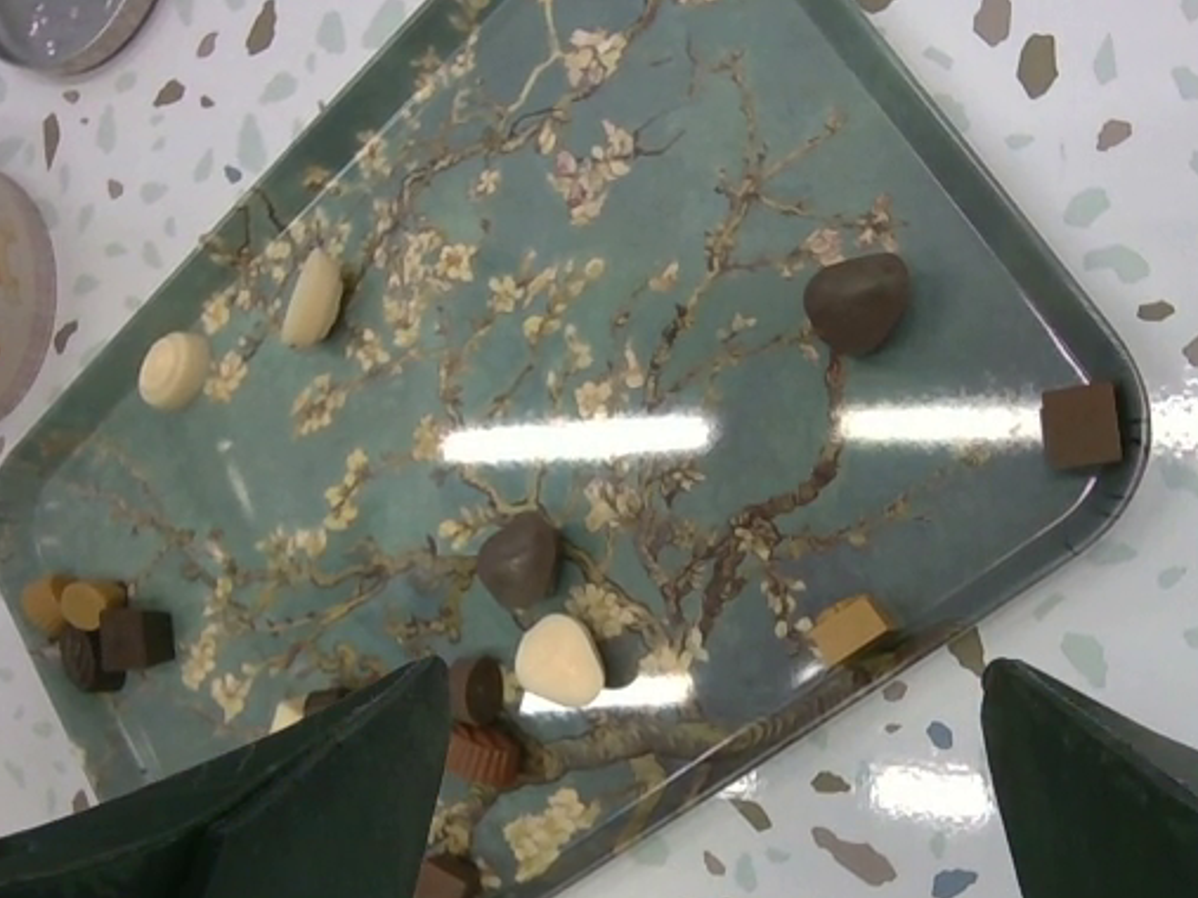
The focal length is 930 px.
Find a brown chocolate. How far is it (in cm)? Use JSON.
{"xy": [854, 296], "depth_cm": 28.6}
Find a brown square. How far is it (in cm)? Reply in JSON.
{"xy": [1078, 414], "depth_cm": 27.3}
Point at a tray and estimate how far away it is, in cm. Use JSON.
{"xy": [580, 194], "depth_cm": 34.4}
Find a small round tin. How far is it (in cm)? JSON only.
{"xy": [60, 34], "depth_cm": 44.3}
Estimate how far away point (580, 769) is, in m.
0.35
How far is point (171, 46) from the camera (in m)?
0.42
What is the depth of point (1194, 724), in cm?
28.3
